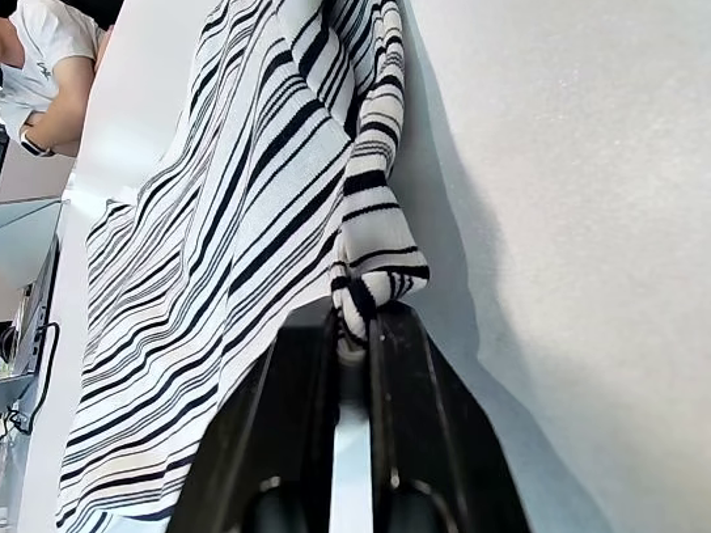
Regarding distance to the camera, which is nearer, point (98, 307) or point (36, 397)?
point (98, 307)

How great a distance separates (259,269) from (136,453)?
13.9 cm

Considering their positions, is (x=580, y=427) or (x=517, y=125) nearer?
(x=580, y=427)

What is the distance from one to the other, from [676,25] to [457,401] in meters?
0.087

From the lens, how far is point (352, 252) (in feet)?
0.317

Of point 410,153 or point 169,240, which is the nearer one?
point 410,153

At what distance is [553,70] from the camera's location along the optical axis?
0.098 meters

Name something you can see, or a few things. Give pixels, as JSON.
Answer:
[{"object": "grey laptop", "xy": [3, 233]}]

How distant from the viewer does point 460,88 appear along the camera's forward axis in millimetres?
116

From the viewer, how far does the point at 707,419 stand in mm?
63

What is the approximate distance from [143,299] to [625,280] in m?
0.255

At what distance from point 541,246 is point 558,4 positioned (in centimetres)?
6.3

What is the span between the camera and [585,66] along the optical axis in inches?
3.62

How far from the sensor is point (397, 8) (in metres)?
0.140

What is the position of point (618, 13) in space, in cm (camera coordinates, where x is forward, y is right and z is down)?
(8.9, 5.8, -5.6)

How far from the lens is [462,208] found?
10.4 centimetres

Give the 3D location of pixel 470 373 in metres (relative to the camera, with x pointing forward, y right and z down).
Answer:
(0.091, 0.027, 0.025)

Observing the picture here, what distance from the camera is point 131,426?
0.217m
